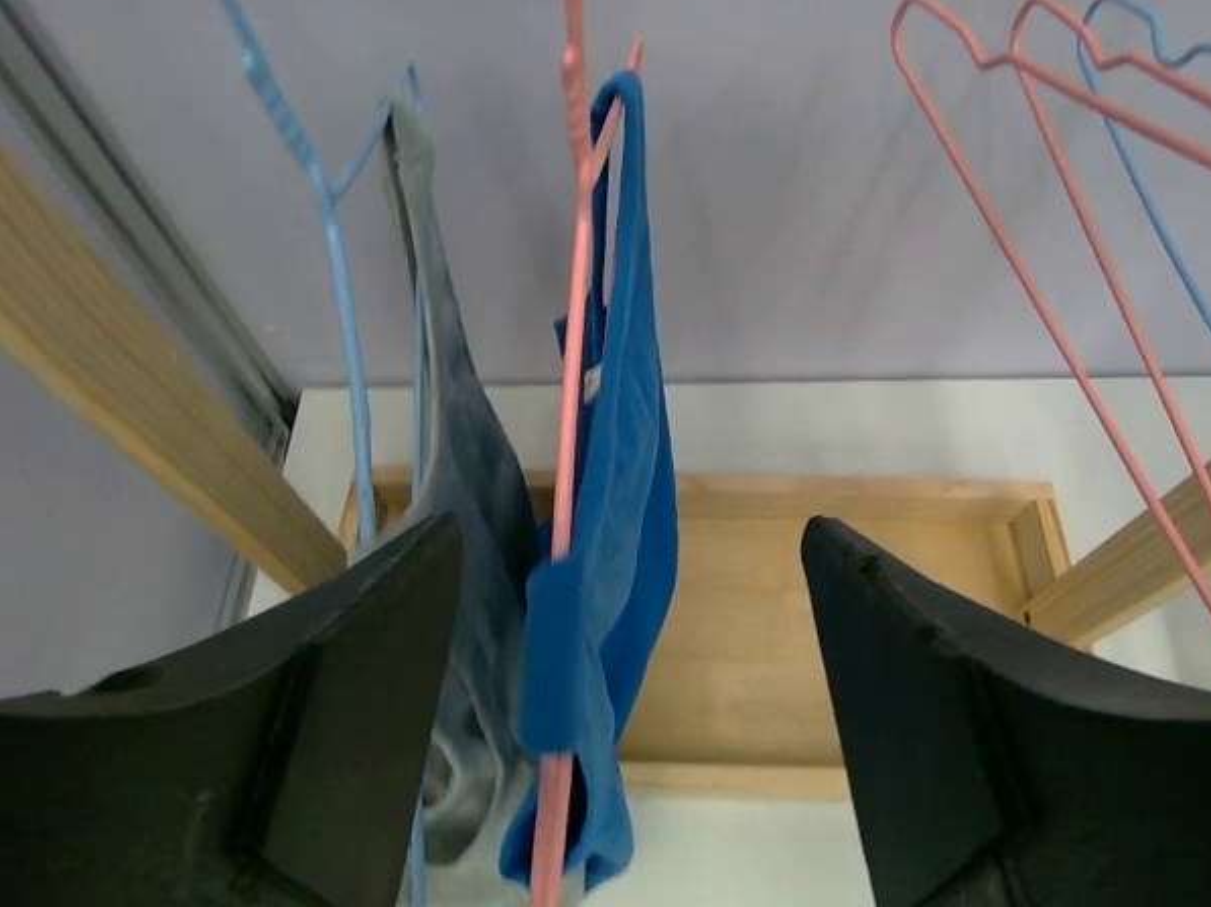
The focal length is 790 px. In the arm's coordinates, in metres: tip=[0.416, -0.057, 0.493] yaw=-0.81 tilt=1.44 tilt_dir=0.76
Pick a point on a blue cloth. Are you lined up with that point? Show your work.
Blue cloth: at (568, 692)
Going straight down, the gripper lands at: (634, 829)
Offset right in the picture ≈ -0.017 m
Offset up in the picture ≈ -0.013 m, after correcting for the viewing angle (in raw pixels, the point is above the landing spot)
Picture right, in the arm's axes = (cos(yaw), sin(yaw)) = (cos(-0.81), sin(-0.81)) = (0.689, -0.724)
Picture up, in the arm's axes = (-sin(yaw), cos(yaw)) = (0.724, 0.689)
Move = offset right · picture right + offset up · picture up = -0.017 · (0.689, -0.724) + (-0.013) · (0.724, 0.689) = (-0.021, 0.003) m
Target = tip + move = (0.416, -0.057) + (-0.021, 0.003) = (0.395, -0.054) m
Distance to move = √((-0.021)² + 0.003²) = 0.021 m
Lined up (within 0.02 m)? 0.021 ≥ 0.02, so no
